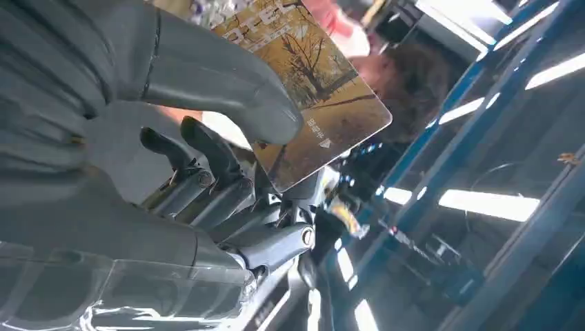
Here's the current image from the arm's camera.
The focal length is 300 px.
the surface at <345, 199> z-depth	211 cm.
